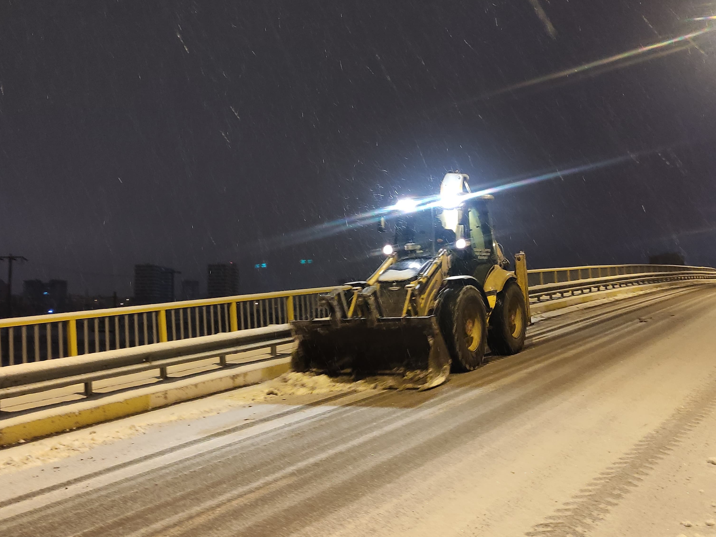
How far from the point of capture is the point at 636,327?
13198mm

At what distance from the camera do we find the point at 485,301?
946 centimetres

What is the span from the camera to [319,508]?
3.98 meters

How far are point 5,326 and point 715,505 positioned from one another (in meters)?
7.41

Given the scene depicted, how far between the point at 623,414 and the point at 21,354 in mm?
7312

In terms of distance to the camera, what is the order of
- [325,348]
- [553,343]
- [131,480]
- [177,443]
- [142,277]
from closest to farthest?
[131,480] < [177,443] < [325,348] < [553,343] < [142,277]

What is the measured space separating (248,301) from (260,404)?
324 cm

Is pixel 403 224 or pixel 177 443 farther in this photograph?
pixel 403 224

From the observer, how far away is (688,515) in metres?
3.58

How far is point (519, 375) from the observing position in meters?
8.26

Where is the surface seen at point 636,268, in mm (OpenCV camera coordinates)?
(14446, -12, 29701)

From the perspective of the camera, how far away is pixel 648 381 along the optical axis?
24.6 ft

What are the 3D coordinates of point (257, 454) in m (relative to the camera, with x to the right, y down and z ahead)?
(-0.92, 1.70, 5.30)

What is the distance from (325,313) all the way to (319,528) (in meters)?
5.87

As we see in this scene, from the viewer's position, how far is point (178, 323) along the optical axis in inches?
362

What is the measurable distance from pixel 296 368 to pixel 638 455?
17.3 ft

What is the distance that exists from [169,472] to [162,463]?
315 millimetres

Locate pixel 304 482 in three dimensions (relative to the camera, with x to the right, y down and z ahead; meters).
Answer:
(-0.41, 1.67, 4.49)

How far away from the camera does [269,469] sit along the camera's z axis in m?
4.85

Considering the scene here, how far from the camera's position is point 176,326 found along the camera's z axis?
362 inches

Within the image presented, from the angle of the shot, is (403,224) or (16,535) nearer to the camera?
(16,535)

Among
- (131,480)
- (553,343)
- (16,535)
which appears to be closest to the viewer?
(16,535)
